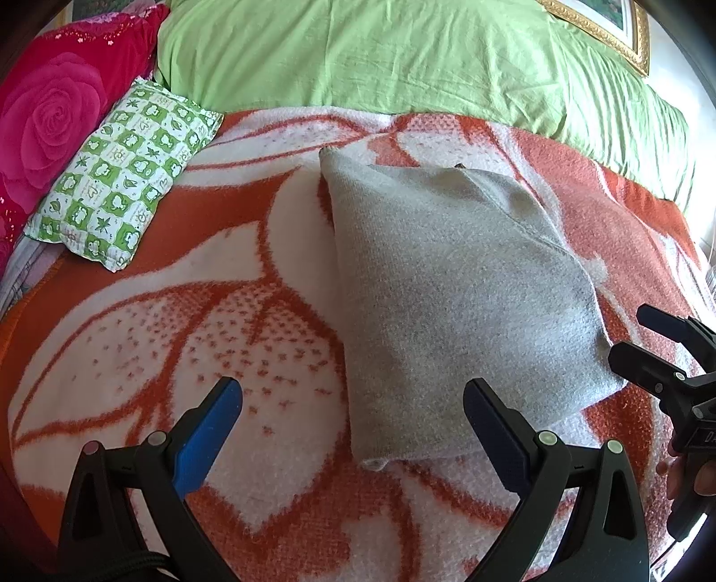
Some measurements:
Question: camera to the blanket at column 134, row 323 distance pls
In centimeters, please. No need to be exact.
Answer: 23 cm

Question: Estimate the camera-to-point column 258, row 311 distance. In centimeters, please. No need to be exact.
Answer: 25 cm

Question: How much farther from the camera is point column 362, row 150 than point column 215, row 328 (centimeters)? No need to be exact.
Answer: 14 cm

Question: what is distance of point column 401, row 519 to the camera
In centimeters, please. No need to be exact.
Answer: 14 cm

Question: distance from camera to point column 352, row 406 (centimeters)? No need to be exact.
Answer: 16 cm

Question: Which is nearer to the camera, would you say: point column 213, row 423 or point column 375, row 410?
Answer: Point column 213, row 423

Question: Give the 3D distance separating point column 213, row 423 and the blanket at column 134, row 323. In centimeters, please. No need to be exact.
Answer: 24 cm

